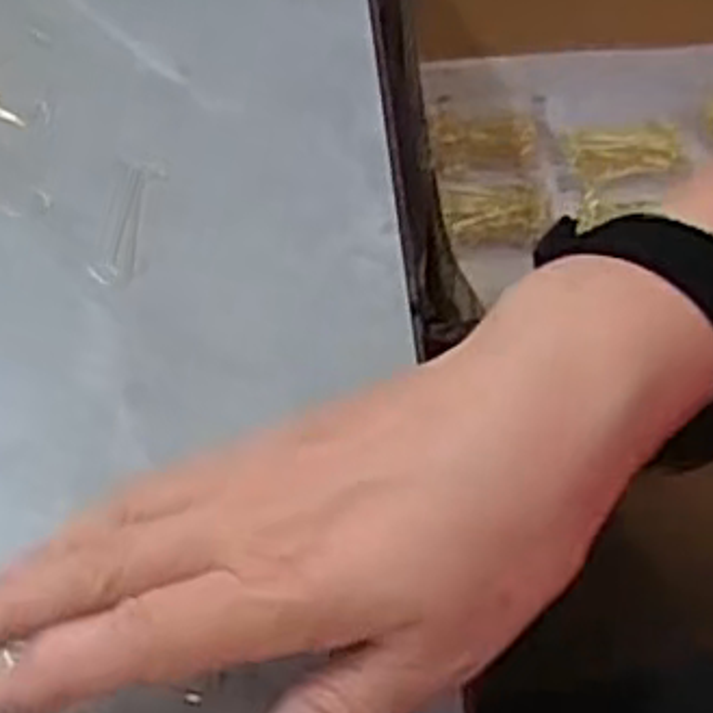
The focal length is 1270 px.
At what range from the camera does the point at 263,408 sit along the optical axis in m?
0.42

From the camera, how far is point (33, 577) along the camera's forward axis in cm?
32.7

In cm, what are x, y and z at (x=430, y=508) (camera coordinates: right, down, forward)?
(1.6, 3.4, 30.3)

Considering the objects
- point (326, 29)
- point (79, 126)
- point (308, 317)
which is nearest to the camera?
point (308, 317)

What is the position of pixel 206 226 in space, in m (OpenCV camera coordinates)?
(-0.056, -0.049, 0.472)

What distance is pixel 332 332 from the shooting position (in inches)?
17.22

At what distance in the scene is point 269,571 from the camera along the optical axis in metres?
0.30

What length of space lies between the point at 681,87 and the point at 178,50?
45.1 cm

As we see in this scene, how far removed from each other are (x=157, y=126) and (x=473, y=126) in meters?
0.37

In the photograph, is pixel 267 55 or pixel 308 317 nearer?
pixel 308 317

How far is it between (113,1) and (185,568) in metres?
0.34

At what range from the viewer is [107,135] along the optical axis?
50.5 cm

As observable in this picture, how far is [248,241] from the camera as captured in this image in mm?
469

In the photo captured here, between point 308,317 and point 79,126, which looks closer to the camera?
point 308,317

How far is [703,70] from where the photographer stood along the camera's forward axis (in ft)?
2.87

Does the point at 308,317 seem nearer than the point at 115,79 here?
Yes

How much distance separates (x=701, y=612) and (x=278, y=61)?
1.273 ft

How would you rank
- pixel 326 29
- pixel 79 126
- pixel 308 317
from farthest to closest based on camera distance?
pixel 326 29 > pixel 79 126 > pixel 308 317

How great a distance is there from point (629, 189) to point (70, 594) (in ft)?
1.88

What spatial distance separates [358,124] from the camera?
20.62 inches

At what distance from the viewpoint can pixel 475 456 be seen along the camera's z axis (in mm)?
304

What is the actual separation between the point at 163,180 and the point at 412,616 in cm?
24.2

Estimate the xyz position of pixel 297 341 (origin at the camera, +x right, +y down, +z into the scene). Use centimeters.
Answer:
(-2.0, -0.5, 43.3)
